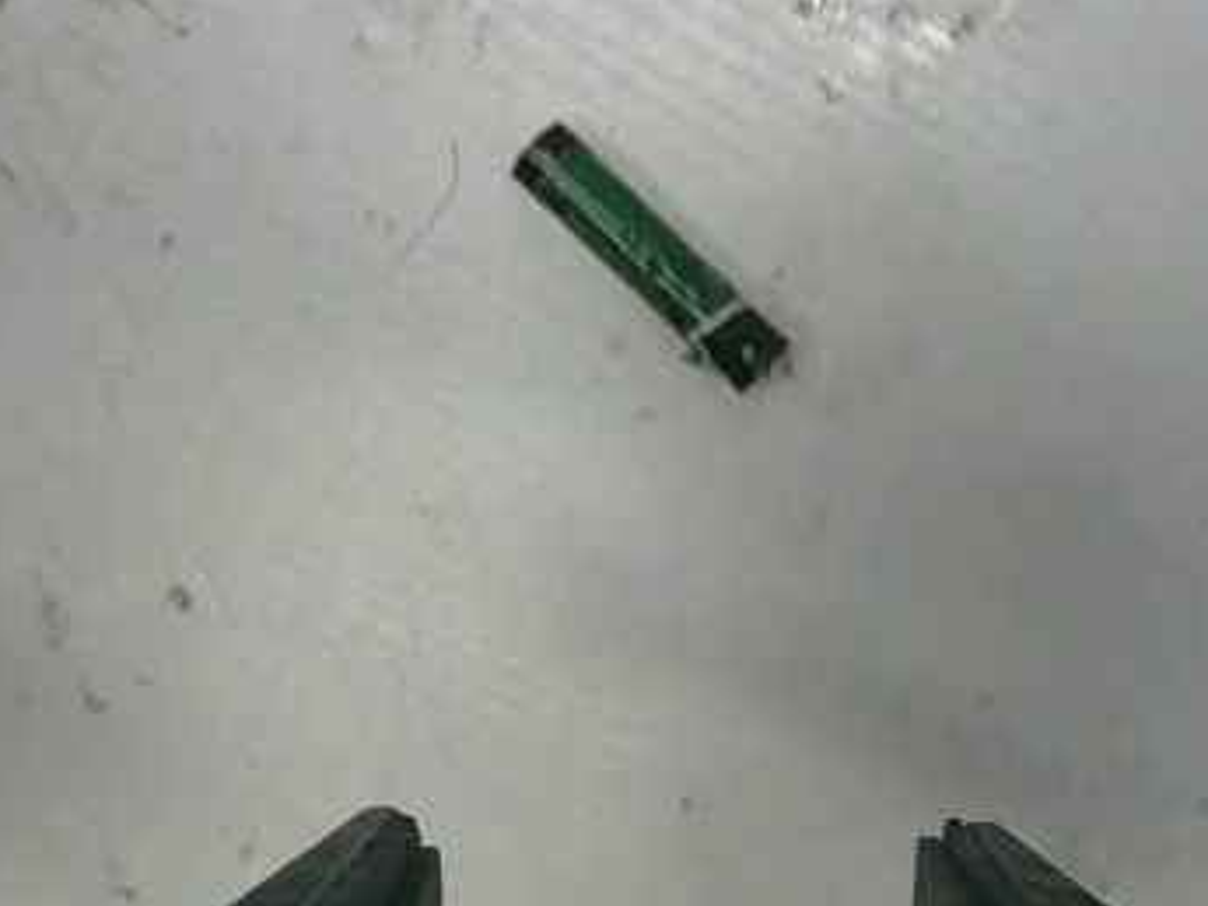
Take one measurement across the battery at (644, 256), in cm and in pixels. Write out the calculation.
Physical size ≈ 4.3 cm
Opposite edges: (530, 145), (766, 374)
Size in the image = sqrt((766 - 530)^2 + (374 - 145)^2) = 329 px
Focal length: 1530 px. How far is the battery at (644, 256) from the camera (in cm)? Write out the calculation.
Depth = focal length * physical size / size in the image = 1530 * 4.3 / 329 = 20.0 cm
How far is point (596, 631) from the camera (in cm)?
22.4
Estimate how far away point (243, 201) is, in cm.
21.0
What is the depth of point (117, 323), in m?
0.216
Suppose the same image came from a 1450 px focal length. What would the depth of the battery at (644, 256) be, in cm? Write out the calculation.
Depth = focal length * physical size / size in the image = 1450 * 4.3 / 329 = 19.0 cm
